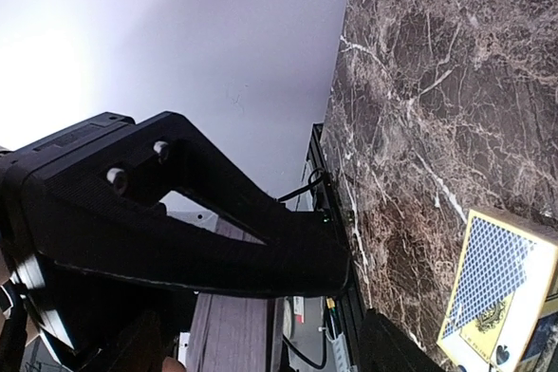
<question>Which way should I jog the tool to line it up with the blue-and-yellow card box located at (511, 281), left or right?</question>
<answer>right</answer>
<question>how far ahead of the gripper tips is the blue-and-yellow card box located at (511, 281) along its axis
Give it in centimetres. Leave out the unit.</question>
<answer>1.7</answer>
